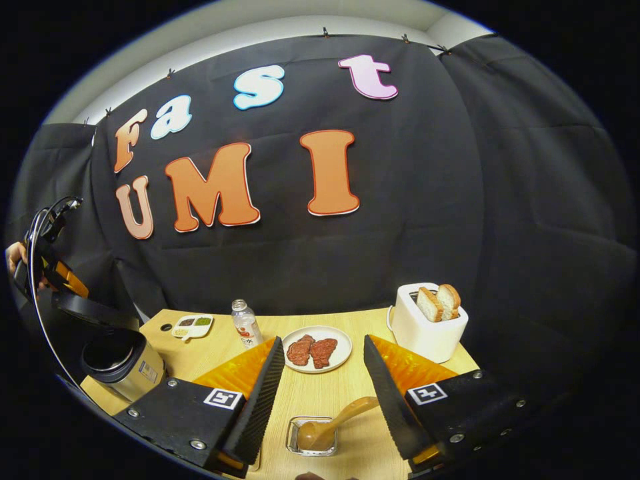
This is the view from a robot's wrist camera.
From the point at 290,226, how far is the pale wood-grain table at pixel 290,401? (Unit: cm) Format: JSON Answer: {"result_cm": 57.9}
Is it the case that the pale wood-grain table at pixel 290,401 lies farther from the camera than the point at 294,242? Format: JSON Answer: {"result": false}
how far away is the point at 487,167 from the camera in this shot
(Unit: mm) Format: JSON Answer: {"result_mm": 579}
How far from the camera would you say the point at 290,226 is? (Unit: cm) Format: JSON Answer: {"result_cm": 70.1}
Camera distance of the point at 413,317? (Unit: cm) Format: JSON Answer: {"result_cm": 40.3}
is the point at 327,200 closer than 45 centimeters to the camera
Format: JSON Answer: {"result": false}
